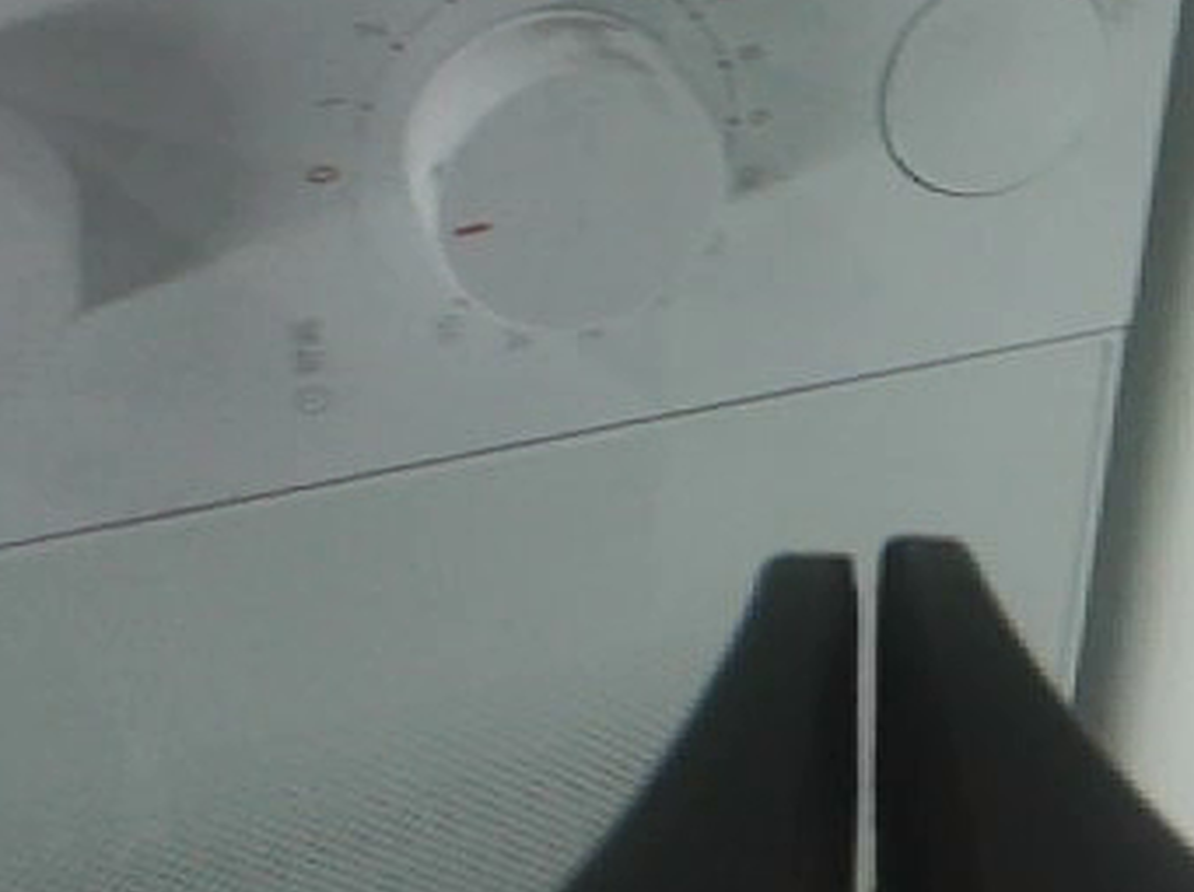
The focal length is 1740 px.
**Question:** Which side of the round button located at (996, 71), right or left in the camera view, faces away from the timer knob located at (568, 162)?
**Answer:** right

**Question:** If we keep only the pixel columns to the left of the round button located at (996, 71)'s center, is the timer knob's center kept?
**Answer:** yes

